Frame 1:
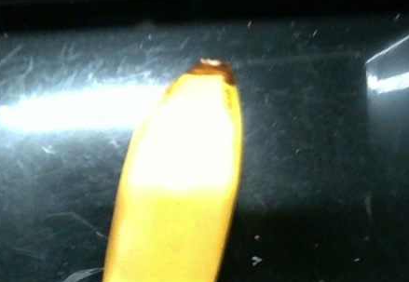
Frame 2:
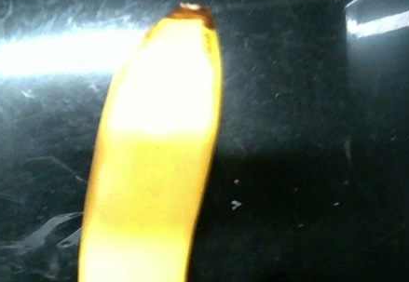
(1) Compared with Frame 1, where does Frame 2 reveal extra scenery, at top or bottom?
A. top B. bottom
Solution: B.
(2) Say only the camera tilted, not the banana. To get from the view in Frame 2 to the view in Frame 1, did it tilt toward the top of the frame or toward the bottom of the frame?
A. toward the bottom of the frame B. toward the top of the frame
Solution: B.
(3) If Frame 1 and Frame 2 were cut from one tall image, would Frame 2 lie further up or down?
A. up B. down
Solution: B.
